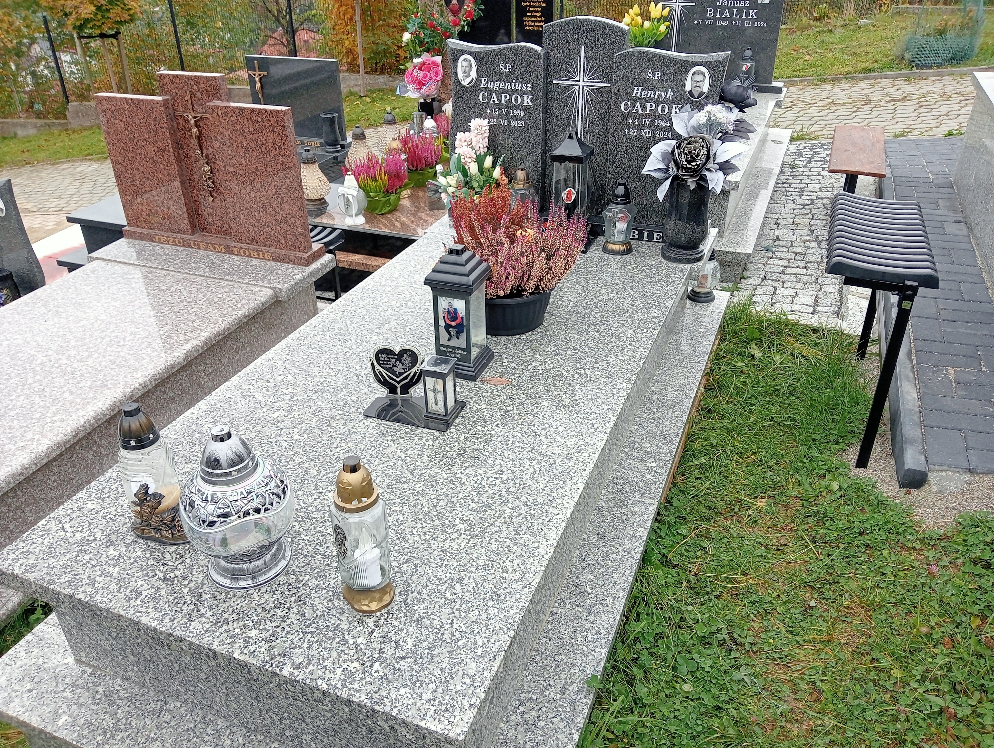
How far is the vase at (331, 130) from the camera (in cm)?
557.7
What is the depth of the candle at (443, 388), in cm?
207.4
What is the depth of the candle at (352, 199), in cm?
377.4
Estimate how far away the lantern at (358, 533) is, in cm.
148.4
